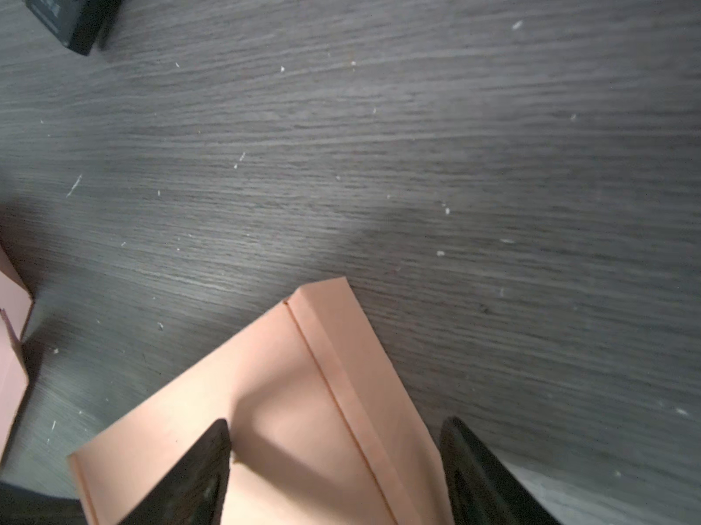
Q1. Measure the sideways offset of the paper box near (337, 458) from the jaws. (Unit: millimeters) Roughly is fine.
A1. 1 mm to the right

